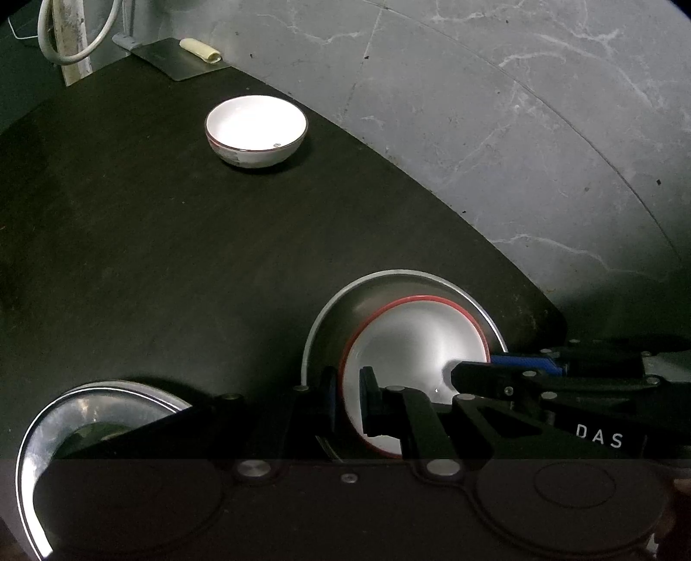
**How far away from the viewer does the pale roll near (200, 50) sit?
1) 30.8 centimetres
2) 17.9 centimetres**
1)

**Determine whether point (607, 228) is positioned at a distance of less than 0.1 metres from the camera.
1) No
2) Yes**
1)

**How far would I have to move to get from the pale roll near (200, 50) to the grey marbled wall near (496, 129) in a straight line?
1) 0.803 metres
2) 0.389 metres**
2)

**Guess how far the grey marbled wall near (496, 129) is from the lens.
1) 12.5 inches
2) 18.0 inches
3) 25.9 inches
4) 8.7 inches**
4)

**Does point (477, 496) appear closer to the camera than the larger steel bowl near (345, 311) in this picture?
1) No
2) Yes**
2)

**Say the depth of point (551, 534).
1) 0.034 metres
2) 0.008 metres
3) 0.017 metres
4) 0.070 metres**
1)

